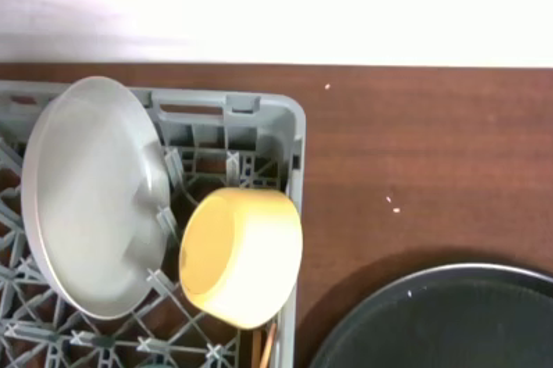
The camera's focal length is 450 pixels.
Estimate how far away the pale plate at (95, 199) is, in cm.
34.4
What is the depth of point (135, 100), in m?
0.384
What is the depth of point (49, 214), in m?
0.296
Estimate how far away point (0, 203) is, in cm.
42.3
